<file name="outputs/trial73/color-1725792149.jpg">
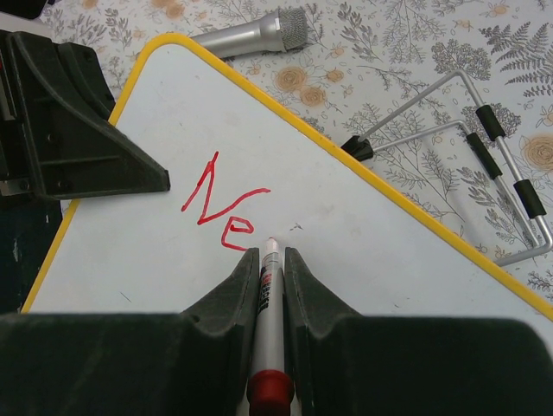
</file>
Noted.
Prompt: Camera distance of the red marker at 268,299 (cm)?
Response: 10.4

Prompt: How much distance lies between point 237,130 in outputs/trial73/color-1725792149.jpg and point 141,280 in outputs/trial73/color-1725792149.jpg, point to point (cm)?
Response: 12.3

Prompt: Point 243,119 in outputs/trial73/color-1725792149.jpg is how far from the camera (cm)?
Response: 19.7

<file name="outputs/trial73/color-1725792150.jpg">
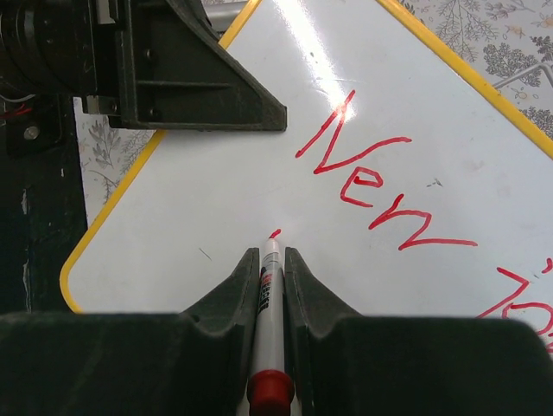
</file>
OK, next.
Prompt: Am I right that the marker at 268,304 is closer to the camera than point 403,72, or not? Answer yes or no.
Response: yes

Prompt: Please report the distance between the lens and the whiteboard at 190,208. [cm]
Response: 20.7

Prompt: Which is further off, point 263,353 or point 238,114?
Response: point 238,114

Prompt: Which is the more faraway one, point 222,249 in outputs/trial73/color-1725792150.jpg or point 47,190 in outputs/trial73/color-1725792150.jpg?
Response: point 47,190 in outputs/trial73/color-1725792150.jpg

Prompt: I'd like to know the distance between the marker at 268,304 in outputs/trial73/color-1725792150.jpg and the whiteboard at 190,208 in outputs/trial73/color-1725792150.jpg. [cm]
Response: 11.8

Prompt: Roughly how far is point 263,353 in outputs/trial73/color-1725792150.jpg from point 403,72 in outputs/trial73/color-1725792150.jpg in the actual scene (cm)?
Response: 15.8

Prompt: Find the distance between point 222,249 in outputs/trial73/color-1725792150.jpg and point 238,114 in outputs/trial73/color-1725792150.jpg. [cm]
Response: 8.0

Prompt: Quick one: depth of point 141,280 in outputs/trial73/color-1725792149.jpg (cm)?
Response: 23.4

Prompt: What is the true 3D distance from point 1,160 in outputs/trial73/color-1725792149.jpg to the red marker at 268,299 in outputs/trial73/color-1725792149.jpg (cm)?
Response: 20.2

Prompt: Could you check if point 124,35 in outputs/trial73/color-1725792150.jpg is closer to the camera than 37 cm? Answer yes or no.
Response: yes

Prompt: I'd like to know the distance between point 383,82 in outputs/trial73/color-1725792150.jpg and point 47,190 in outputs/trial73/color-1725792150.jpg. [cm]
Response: 38.5

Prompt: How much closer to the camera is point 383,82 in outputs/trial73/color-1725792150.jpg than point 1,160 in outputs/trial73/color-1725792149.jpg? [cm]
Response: 2.7

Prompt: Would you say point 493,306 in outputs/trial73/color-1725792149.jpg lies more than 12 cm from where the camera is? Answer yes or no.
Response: yes

